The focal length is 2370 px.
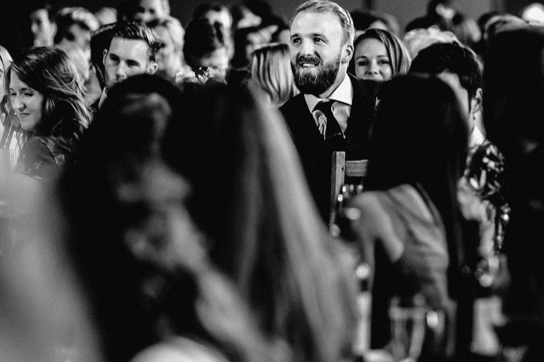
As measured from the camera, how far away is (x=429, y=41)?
13.0m

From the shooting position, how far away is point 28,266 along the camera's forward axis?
5.03 metres

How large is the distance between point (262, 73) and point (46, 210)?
21.3 feet

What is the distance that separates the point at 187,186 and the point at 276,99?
6.49 m

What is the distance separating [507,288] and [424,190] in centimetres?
79

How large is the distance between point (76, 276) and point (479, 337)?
4.63ft

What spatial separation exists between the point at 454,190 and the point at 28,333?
1631 mm

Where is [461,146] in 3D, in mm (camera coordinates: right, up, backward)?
(496, 91, -6173)

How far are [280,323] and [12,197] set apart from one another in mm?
3856

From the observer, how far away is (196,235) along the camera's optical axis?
4.30 meters

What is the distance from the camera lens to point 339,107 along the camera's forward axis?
10.1 m

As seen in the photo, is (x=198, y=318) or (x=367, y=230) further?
(x=367, y=230)

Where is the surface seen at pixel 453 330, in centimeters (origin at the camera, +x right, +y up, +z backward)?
(42, -35, -549)

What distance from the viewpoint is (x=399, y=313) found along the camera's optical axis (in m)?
5.39

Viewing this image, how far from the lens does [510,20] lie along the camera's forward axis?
1405cm

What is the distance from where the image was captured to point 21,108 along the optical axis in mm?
9419

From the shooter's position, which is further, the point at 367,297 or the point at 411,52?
the point at 411,52

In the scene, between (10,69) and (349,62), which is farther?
(349,62)

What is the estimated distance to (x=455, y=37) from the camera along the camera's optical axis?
523 inches

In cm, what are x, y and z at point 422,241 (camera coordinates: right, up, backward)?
(39, -16, -614)

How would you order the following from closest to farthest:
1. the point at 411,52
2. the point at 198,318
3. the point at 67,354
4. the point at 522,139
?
1. the point at 198,318
2. the point at 67,354
3. the point at 522,139
4. the point at 411,52

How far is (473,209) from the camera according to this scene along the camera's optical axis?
6807 mm

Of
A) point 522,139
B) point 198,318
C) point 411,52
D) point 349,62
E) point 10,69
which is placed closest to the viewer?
point 198,318
